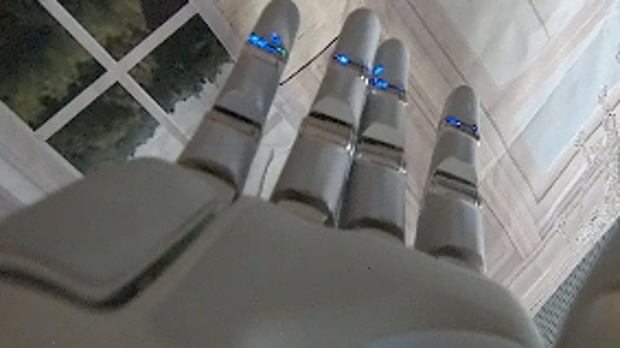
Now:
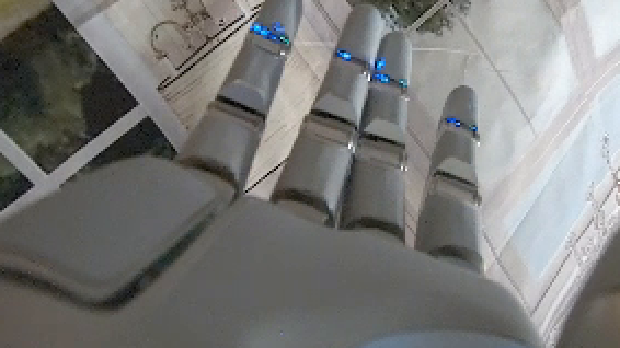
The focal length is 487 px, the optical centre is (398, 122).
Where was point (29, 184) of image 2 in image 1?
[103, 70]
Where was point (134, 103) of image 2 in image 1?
[185, 1]
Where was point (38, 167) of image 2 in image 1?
[109, 55]
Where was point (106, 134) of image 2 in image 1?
[163, 28]
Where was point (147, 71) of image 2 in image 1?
out of view
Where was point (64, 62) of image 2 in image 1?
out of view
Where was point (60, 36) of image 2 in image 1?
out of view
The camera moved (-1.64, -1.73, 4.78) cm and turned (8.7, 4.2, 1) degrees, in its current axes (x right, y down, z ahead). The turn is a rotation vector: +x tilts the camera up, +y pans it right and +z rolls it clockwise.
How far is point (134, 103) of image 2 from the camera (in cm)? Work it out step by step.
Match in image 1: (185, 1)
Lens distortion: small, but non-square pixels can throw off triangulation
Depth by eye: about 39.6 cm
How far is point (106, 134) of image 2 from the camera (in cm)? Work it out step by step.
Match in image 1: (163, 28)
Lens distortion: small, but non-square pixels can throw off triangulation
Depth by eye: about 39.0 cm
